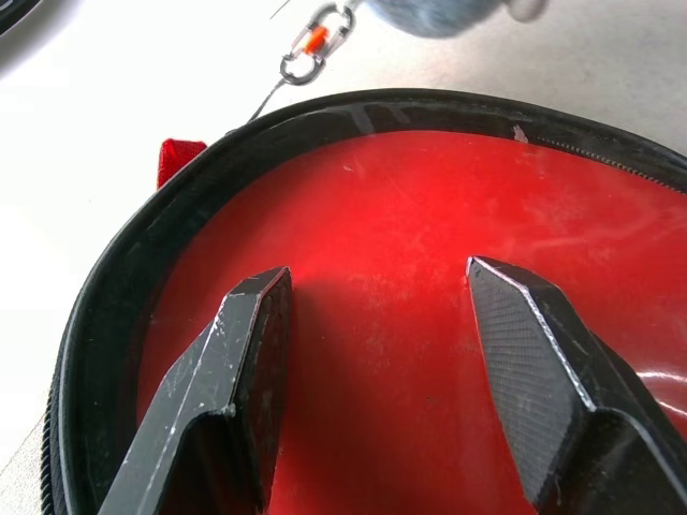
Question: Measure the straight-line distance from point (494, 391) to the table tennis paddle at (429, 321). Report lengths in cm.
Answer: 2.2cm.

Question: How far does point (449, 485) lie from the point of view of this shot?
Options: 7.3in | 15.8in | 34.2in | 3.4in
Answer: 3.4in

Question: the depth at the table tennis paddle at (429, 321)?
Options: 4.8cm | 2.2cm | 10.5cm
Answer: 10.5cm

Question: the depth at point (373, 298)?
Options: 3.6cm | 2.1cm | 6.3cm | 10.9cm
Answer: 10.9cm

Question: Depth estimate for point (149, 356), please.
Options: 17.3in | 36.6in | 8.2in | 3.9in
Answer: 3.9in

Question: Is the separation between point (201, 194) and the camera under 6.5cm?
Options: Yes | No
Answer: No

